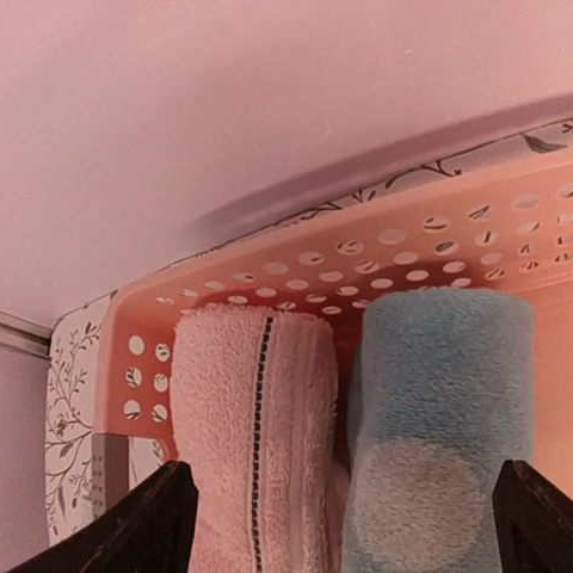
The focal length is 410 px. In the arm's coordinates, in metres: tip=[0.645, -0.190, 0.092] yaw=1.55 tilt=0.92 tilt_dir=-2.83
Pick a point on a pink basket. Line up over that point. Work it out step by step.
Pink basket: at (531, 226)
Where the gripper would land: (378, 478)
Gap right in the picture ≈ 0.057 m
Gap up in the picture ≈ 0.079 m
Picture right, in the arm's axes = (cos(yaw), sin(yaw)) = (cos(1.55), sin(1.55)) = (0.021, 1.000)
Picture up, in the arm's axes = (-sin(yaw), cos(yaw)) = (-1.000, 0.021)
Move = gap right * picture right + gap up * picture up = 0.057 * (0.021, 1.000) + 0.079 * (-1.000, 0.021) = (-0.078, 0.059) m
Goal = tip + move = (0.645, -0.190) + (-0.078, 0.059) = (0.567, -0.131) m
Distance to move = sqrt((-0.078)^2 + 0.059^2) = 0.098 m
Lined up already (within 0.02 m)? 0.098 >= 0.02, so no
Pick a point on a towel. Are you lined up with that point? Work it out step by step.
Towel: at (253, 396)
Where the gripper would land: (378, 478)
Gap right in the picture ≈ -0.046 m
Gap up in the picture ≈ 0.028 m
Picture right, in the arm's axes = (cos(yaw), sin(yaw)) = (cos(1.55), sin(1.55)) = (0.021, 1.000)
Picture up, in the arm's axes = (-sin(yaw), cos(yaw)) = (-1.000, 0.021)
Move = gap right * picture right + gap up * picture up = -0.046 * (0.021, 1.000) + 0.028 * (-1.000, 0.021) = (-0.029, -0.045) m
Goal = tip + move = (0.645, -0.190) + (-0.029, -0.045) = (0.616, -0.235) m
Distance to move = sqrt((-0.029)^2 + (-0.045)^2) = 0.054 m
Lined up (within 0.02 m)? 0.054 >= 0.02, so no
